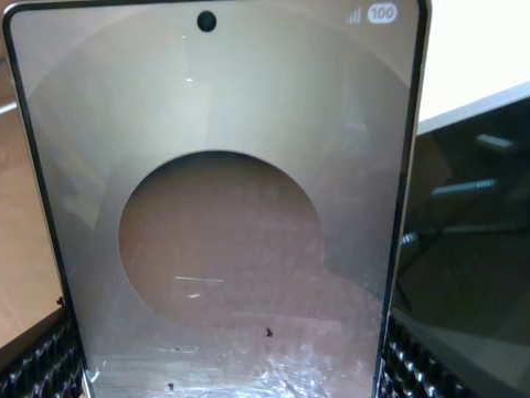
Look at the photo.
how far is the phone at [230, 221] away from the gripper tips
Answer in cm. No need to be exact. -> 3
